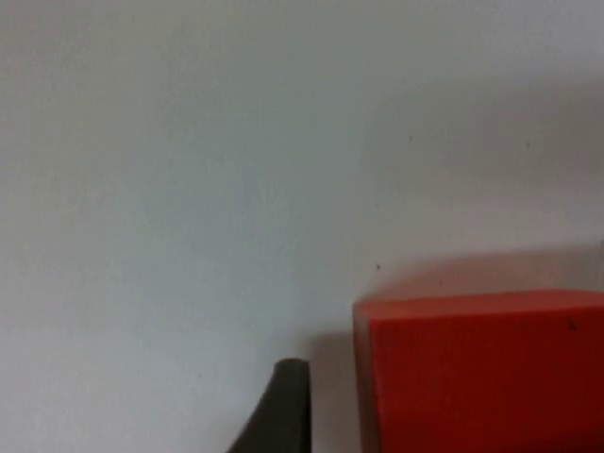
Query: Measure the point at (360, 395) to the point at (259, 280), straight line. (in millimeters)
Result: Around 35 mm.
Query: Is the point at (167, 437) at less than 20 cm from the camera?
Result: yes
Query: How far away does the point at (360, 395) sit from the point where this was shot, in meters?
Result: About 0.121 m from the camera.
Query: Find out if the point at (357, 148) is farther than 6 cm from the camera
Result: yes
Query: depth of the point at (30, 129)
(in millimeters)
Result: Maybe 135 mm.
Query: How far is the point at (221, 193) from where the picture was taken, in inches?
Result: 5.3 in or so.
